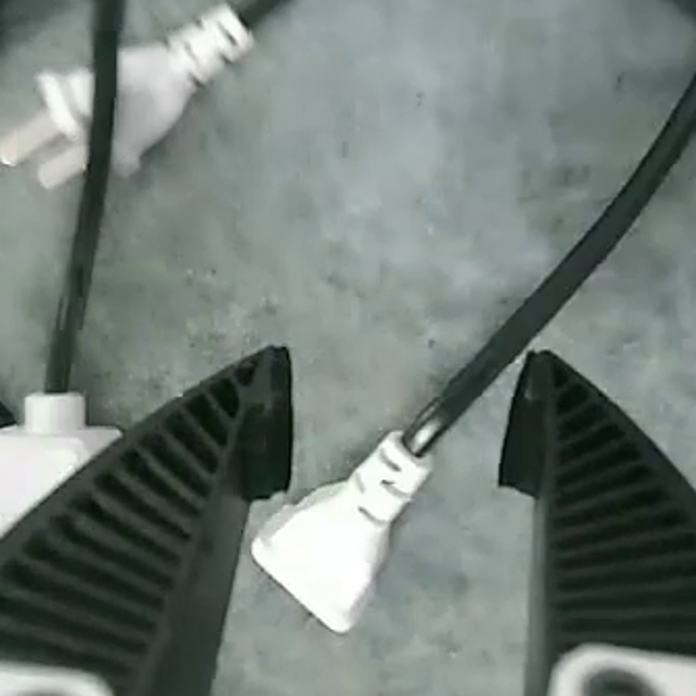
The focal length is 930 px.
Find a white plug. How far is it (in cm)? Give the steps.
Pixel: (323, 547)
Opposite edges: (291, 595), (414, 457)
Size in pixels = √((414 − 291)² + (595 − 457)²) = 185 px
Physical size ≈ 3.3 cm
Distance = focal length × physical size ÷ size in pixels = 930 × 3.3 ÷ 185 = 16.6 cm
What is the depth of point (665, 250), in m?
0.17
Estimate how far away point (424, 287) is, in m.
0.18
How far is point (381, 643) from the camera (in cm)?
18.4
